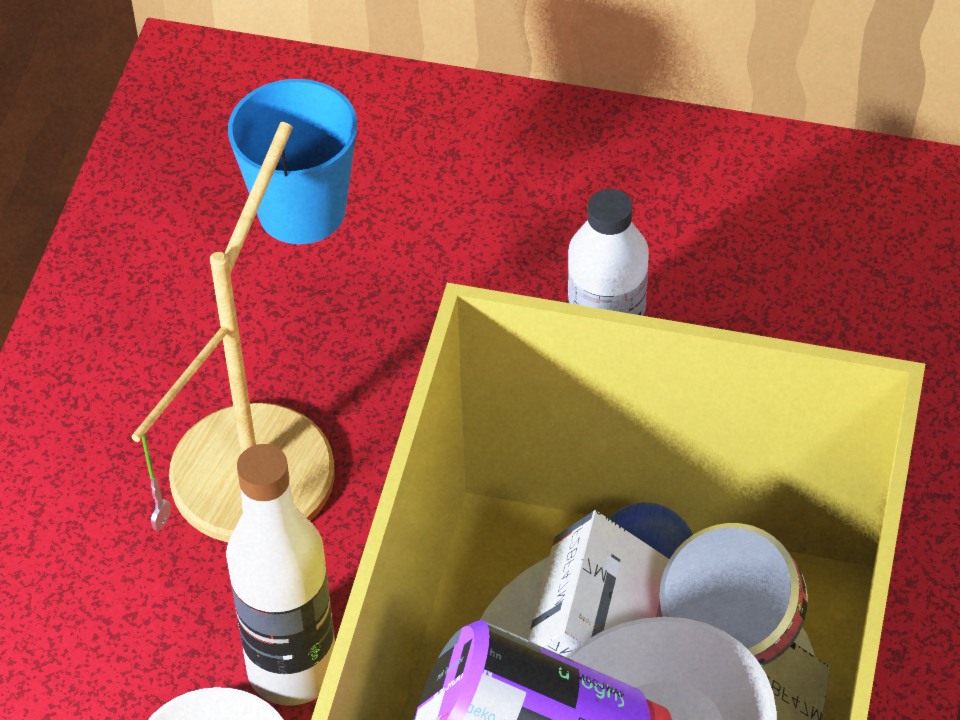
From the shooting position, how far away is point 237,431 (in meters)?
1.824

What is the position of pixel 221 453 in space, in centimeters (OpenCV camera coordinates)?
(-18.0, 6.5, 181.3)

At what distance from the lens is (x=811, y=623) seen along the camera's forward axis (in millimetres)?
1732

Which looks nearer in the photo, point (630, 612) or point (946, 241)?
point (630, 612)

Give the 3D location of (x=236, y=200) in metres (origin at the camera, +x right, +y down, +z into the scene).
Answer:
(-0.184, -0.121, 1.973)

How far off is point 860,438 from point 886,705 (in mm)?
183

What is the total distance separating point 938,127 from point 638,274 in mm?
332

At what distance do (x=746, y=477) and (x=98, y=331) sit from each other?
1.638ft

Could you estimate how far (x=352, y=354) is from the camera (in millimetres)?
1881

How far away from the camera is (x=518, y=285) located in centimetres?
191.7

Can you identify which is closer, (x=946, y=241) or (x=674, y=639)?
(x=674, y=639)

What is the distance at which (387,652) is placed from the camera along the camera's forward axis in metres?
1.602

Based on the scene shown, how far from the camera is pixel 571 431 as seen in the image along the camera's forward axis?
1.716 m

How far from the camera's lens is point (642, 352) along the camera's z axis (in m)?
1.632

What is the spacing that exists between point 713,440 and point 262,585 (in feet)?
1.020

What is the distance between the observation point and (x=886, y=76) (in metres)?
1.952

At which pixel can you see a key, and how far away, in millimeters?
(160, 507), 1668 millimeters

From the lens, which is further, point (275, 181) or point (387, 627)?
point (275, 181)

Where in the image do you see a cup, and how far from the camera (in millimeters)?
(308, 145), 1771 millimeters
